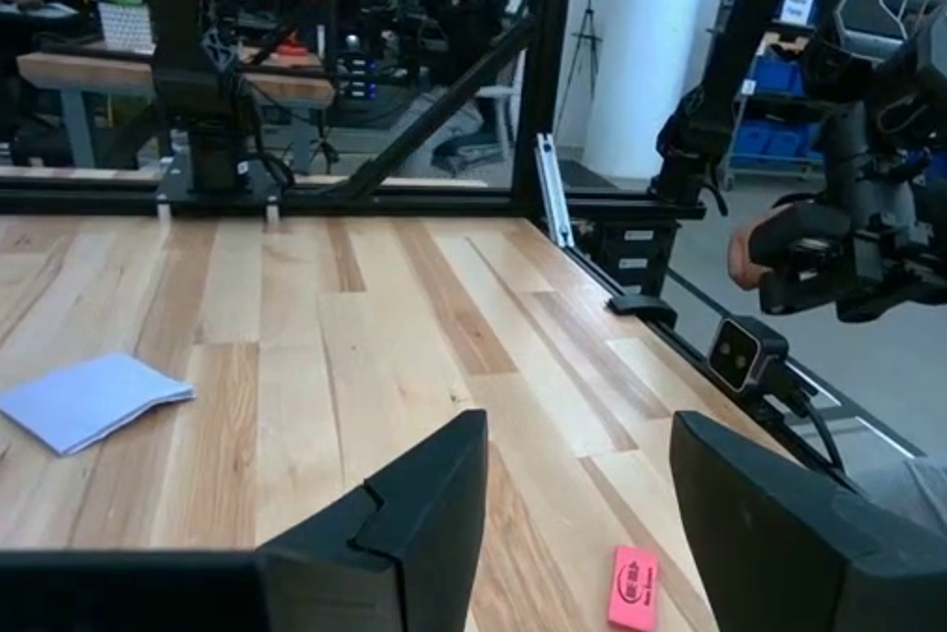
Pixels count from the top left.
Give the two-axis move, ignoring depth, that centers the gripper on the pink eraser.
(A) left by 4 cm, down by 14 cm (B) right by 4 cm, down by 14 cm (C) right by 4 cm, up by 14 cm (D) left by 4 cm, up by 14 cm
B
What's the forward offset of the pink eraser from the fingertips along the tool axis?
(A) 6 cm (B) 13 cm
B
